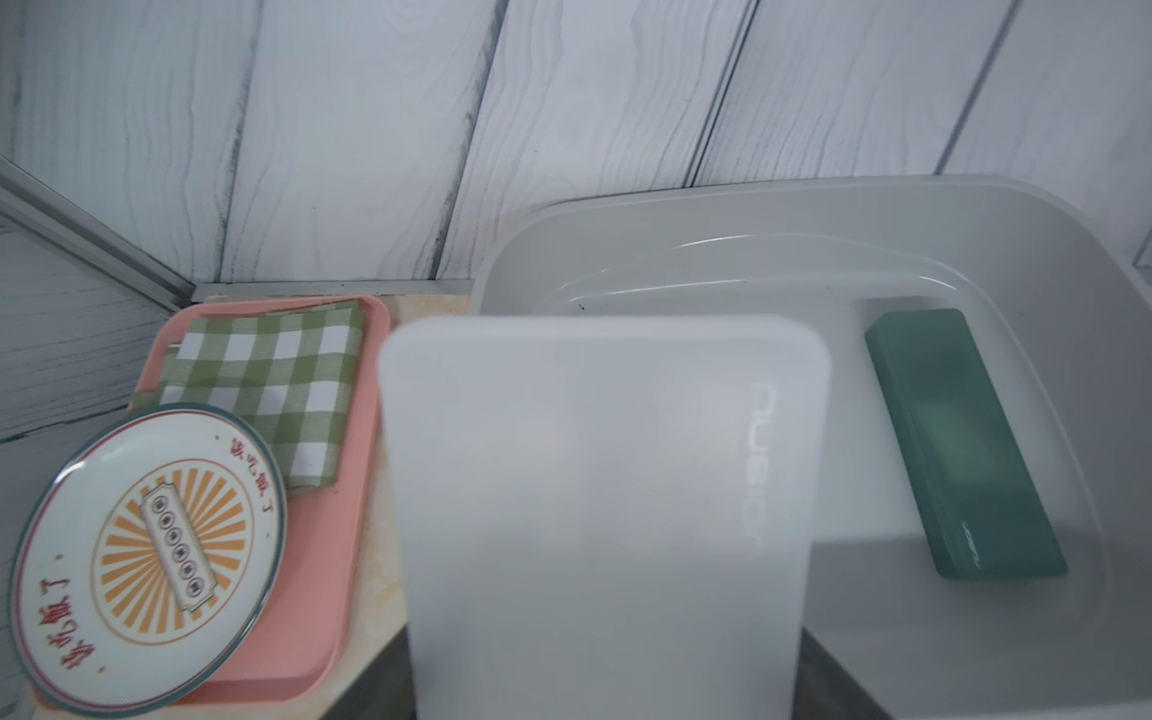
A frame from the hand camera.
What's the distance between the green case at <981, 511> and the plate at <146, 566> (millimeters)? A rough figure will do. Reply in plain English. The distance is about 599 mm.
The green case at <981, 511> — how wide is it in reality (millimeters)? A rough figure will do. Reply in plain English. I'd say 78 mm.
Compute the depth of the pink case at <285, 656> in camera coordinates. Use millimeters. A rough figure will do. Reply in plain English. About 285 mm.
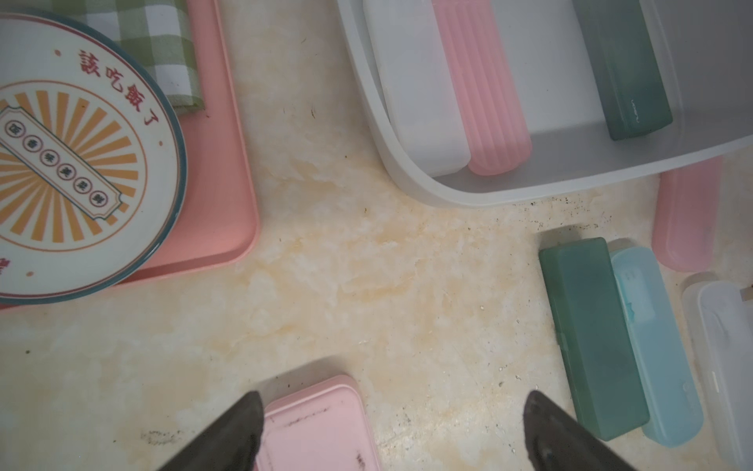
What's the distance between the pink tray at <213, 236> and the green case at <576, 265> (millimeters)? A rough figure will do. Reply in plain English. The distance is about 368 mm.
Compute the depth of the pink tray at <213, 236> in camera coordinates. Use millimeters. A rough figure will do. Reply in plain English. About 239 mm.
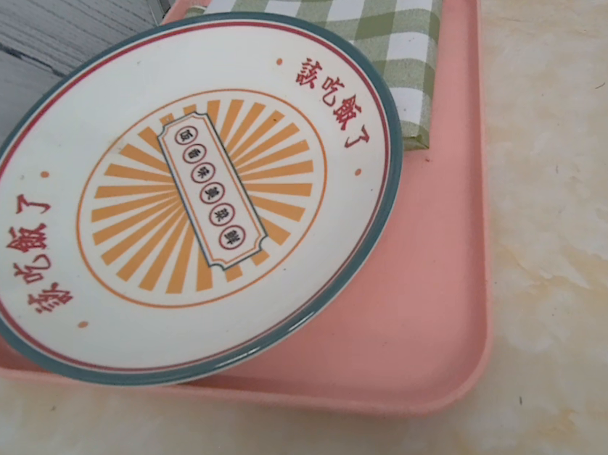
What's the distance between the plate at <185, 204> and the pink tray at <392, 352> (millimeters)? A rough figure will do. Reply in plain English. The distance is about 121 mm.
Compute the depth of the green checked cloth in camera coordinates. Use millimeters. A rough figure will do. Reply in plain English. About 318 mm.
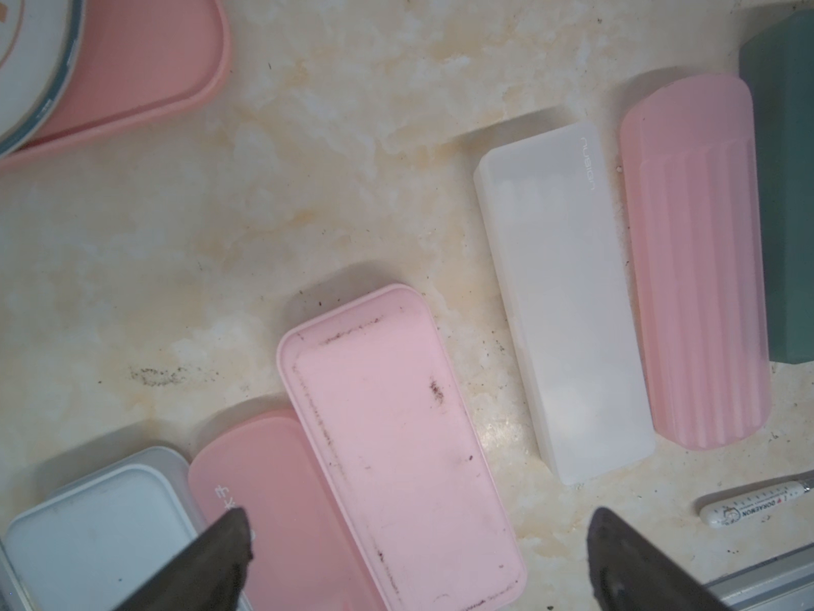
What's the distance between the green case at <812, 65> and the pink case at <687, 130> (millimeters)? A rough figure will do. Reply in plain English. The distance is about 73 mm.
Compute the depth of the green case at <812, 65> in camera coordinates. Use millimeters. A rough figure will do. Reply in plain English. About 198 mm.
